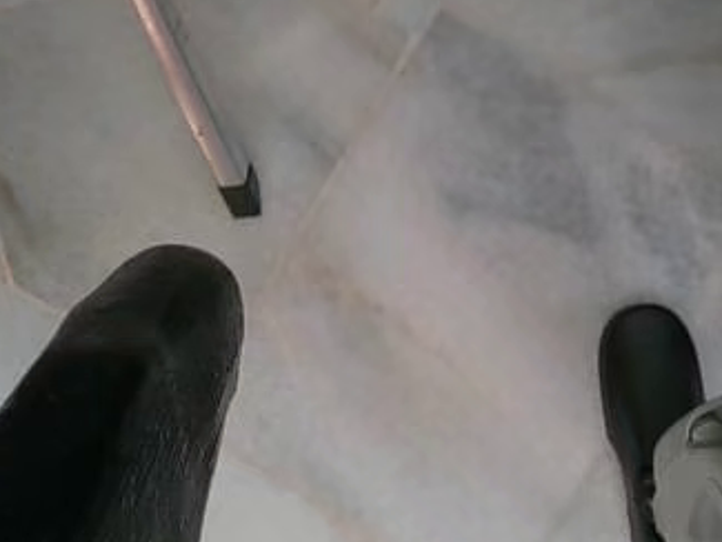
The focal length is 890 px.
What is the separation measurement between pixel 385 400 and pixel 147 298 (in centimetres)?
55.9

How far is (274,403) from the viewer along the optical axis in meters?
0.648

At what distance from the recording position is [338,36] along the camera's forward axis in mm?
636

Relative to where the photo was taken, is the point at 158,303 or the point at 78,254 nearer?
the point at 158,303

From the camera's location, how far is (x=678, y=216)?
1.986 ft

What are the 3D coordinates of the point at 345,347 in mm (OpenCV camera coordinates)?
(-9, 55, 640)

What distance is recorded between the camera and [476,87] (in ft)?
2.046

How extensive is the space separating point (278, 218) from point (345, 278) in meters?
0.064

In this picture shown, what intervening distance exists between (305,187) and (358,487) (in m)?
0.217

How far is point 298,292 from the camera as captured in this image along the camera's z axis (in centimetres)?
64.4

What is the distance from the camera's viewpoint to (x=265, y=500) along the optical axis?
65.0 centimetres

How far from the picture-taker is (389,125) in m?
0.632

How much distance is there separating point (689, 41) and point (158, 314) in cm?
59.8

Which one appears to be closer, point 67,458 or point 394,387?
point 67,458

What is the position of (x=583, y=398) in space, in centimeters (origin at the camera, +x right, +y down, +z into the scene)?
(15.7, 9.1, 61.7)

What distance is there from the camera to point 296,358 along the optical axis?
64.5cm
